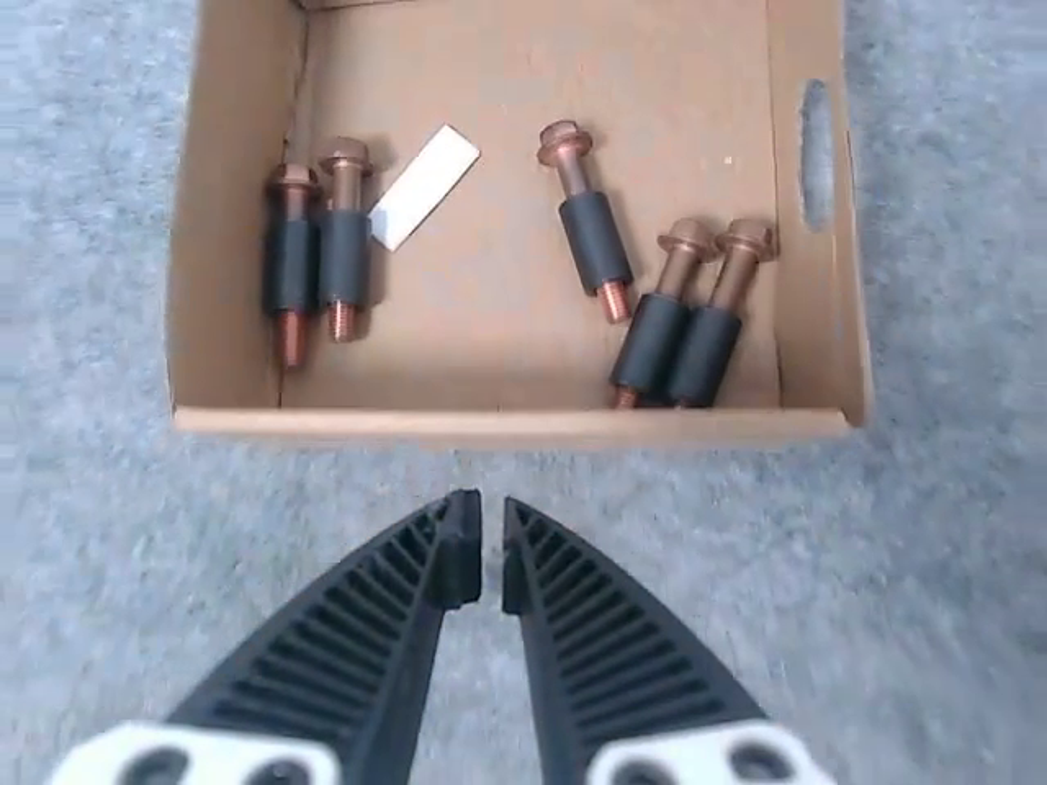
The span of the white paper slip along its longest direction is 5.2 cm.
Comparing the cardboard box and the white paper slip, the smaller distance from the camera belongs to the cardboard box.
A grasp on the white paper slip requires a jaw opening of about 1.9 cm.
